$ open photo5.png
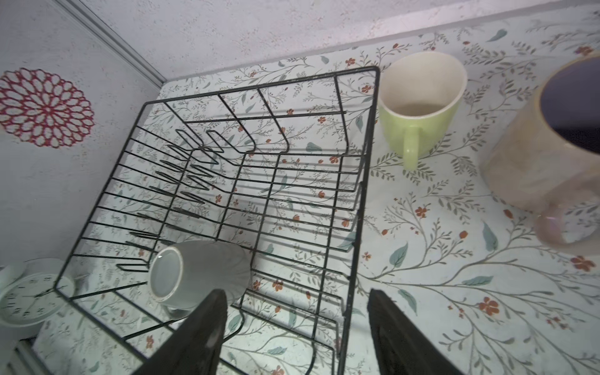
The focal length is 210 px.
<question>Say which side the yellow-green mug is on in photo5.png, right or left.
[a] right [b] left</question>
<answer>[a]</answer>
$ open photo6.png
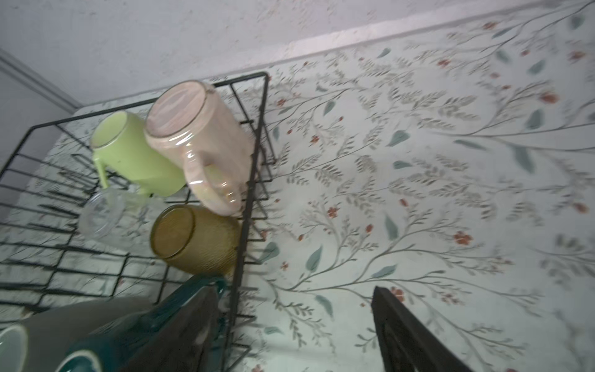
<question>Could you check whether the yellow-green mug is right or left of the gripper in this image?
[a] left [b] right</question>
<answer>[a]</answer>
